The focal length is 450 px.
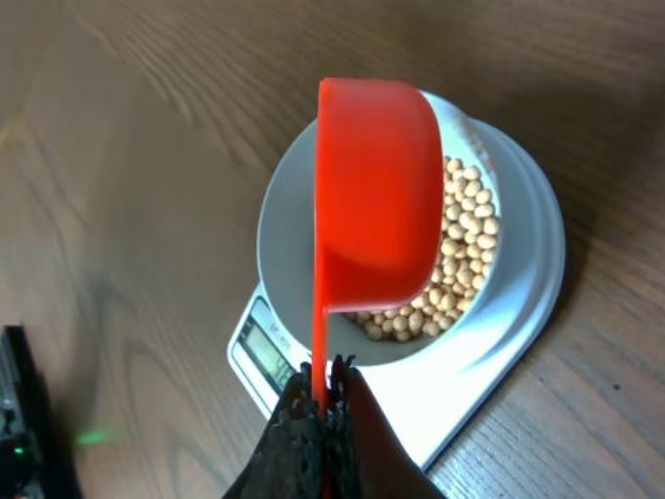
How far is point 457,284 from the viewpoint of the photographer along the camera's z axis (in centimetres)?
20.0

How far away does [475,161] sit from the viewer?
0.18 meters

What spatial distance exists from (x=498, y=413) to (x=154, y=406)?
298mm

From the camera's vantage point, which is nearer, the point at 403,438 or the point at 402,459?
the point at 402,459

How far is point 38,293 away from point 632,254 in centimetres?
65.3

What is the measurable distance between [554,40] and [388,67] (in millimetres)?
100

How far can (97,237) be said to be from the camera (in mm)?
505

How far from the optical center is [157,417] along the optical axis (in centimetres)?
38.8

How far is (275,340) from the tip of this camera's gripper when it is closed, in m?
0.20

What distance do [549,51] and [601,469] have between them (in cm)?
20.3

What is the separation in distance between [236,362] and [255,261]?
0.252 ft

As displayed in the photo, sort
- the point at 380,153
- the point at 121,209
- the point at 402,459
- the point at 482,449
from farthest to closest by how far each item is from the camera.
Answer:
the point at 121,209 > the point at 482,449 > the point at 380,153 > the point at 402,459

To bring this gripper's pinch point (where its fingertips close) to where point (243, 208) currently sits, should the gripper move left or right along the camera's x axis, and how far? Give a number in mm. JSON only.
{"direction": "left", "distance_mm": 69}

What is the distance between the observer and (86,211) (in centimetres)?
53.3

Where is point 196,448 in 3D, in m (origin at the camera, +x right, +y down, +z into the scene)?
(-0.109, 0.158, 0.353)

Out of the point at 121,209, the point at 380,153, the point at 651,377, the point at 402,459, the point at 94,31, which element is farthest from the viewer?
the point at 94,31

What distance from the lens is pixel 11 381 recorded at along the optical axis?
53.3 cm

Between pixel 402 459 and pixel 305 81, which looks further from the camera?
pixel 305 81

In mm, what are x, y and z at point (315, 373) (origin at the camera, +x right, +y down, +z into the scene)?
(-3, 24, 85)

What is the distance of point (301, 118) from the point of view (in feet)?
1.11

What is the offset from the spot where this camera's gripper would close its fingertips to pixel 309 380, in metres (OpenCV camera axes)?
(0.000, -0.009, -0.007)

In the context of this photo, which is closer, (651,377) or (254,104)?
(651,377)

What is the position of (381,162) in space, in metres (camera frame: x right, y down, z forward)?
(0.010, -0.018, 0.092)

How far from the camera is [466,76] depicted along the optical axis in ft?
0.87

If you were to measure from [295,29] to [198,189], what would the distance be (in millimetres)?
159

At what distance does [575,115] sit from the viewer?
0.23 metres

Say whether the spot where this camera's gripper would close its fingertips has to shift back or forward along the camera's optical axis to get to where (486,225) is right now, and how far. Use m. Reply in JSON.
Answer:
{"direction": "forward", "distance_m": 0.102}
